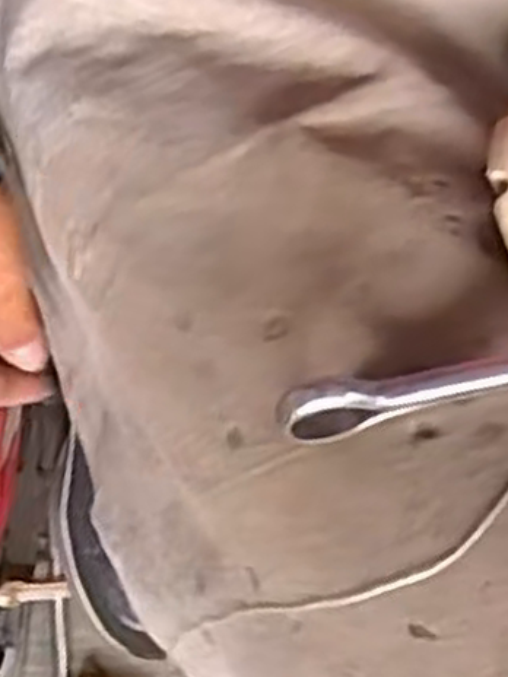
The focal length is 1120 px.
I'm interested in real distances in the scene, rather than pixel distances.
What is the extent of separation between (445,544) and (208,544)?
0.296ft

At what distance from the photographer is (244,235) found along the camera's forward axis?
1.123ft

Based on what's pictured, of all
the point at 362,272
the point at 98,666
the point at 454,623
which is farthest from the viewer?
the point at 98,666

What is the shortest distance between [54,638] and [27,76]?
42.1 centimetres

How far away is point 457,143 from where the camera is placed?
1.182ft

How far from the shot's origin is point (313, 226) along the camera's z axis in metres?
0.336

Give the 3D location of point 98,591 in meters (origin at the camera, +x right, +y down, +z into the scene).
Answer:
(-0.093, 0.151, 0.677)

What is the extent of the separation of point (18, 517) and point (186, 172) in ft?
1.394

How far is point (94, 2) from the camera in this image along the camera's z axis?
0.374 m

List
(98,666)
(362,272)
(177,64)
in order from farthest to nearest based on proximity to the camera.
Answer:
(98,666) > (177,64) > (362,272)

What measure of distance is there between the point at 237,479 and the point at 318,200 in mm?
88

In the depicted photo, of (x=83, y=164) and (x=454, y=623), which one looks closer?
(x=454, y=623)

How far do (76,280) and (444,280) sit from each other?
5.29 inches

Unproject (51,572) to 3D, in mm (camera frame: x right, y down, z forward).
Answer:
(-128, 148, 715)

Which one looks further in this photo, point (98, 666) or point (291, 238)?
point (98, 666)

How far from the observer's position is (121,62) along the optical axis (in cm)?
37.4

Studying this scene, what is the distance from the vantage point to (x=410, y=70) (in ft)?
1.168

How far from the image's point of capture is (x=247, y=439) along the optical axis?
334 millimetres

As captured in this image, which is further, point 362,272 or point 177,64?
point 177,64

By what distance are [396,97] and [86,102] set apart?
0.104m

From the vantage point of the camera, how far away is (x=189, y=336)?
0.348m

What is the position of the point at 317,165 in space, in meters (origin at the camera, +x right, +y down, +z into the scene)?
(0.019, -0.053, 0.339)

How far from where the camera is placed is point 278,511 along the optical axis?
0.329 m
